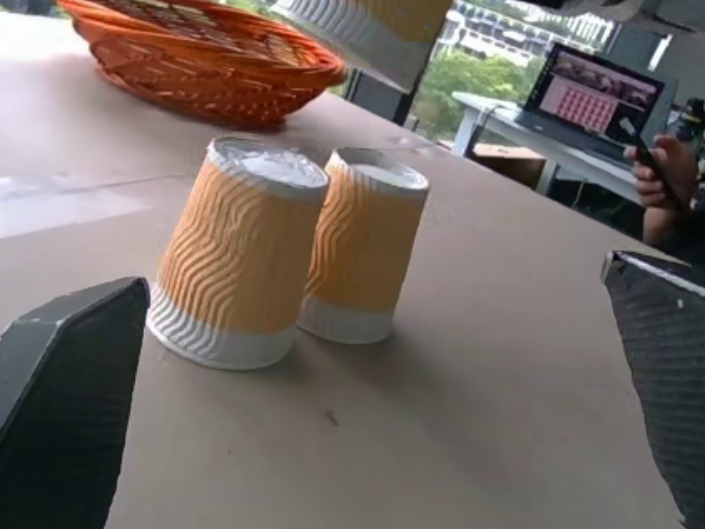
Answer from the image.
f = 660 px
What is the distance between the camera and pixel (528, 446), in centimeters? Round it. Just the number. Answer: 31
Depth of pixel (415, 344) from the viewer, in centimeters? Round it. Just the number. Answer: 36
Which is the more faraway one, pixel (373, 398) or pixel (0, 179)? Answer: pixel (0, 179)
Would you say pixel (303, 12) lies more than 60 cm from where the camera is? Answer: nope
Give me the depth of pixel (216, 109). Measure in centimeters. Round it. Just the number. Answer: 57
Tell me how far into the scene pixel (111, 239) sits, measured from the camera. Measure in centimeters. Round it. Just the number. Answer: 34
What's the 3D distance pixel (528, 446) to pixel (111, 239), in centimeters? Round it. Just the number. Answer: 23
How far off is pixel (415, 344) from pixel (0, 179), in centimeters? Round it. Just the number. Answer: 25
